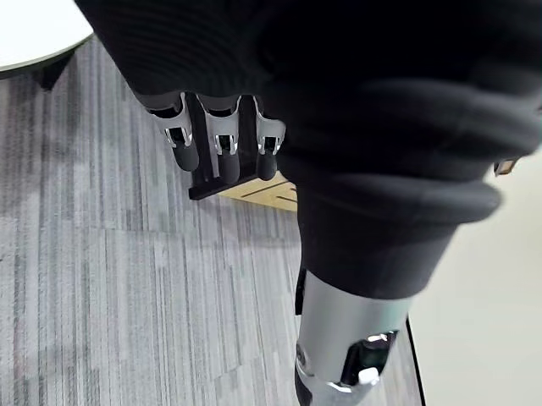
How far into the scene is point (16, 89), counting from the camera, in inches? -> 22.2 inches
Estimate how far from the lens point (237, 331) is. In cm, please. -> 93.9 centimeters
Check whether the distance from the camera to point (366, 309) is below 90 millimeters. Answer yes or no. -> yes
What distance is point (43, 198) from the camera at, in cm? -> 57.2 centimeters
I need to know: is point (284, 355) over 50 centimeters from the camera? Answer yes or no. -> yes
